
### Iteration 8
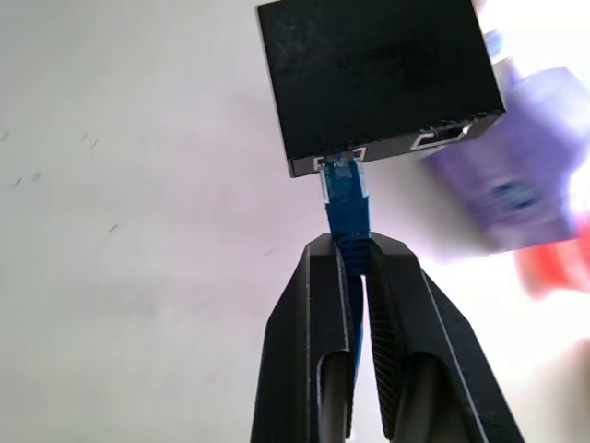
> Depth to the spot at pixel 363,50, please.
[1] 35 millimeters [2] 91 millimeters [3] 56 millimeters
[2] 91 millimeters
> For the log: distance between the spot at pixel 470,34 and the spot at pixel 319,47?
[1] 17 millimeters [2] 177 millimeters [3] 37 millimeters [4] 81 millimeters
[3] 37 millimeters

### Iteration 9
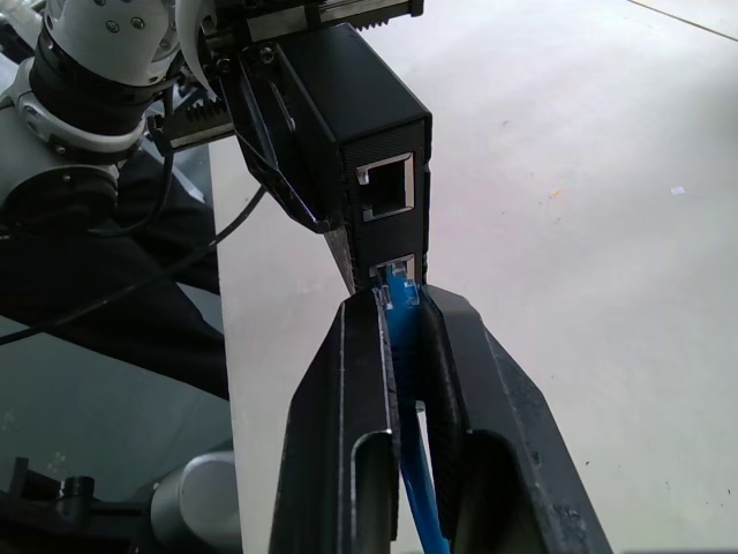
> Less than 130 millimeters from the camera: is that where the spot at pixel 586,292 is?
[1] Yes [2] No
[2] No
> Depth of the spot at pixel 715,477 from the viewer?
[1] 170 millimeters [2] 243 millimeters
[1] 170 millimeters

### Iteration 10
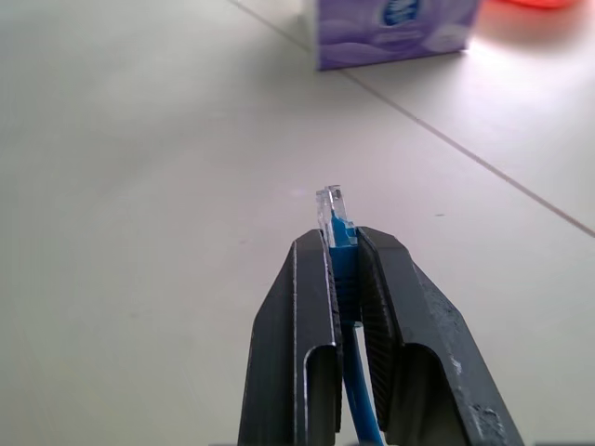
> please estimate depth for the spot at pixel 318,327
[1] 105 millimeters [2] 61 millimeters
[2] 61 millimeters
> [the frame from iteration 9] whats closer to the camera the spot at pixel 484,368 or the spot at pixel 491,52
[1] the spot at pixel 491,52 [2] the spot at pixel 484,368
[2] the spot at pixel 484,368
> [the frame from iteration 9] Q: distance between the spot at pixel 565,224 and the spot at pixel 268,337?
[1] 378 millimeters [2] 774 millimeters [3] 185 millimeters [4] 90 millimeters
[3] 185 millimeters
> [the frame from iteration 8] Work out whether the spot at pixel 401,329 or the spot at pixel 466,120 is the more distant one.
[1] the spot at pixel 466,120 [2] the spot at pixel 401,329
[1] the spot at pixel 466,120
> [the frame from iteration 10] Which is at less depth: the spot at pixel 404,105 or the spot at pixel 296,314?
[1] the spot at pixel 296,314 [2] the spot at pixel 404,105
[1] the spot at pixel 296,314
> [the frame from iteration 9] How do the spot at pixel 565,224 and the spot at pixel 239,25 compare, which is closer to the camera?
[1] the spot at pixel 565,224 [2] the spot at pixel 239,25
[2] the spot at pixel 239,25
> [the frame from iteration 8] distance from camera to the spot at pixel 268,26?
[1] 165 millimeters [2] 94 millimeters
[2] 94 millimeters
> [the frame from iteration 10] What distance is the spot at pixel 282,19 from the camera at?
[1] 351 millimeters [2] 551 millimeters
[1] 351 millimeters
